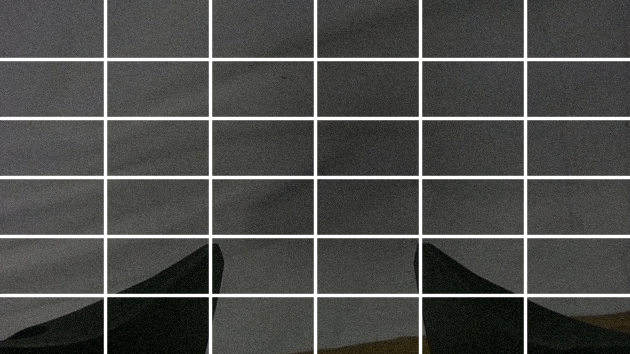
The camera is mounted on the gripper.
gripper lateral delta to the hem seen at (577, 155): 0.10 m to the right
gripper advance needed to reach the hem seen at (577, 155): 0.03 m
